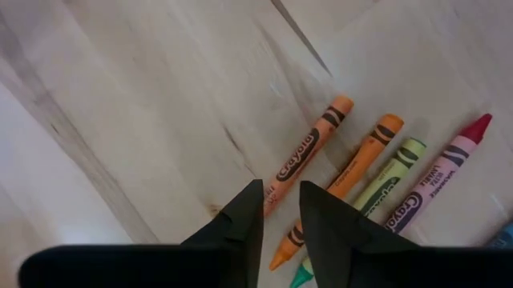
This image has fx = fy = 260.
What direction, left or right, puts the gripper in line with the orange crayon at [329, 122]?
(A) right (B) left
(A) right
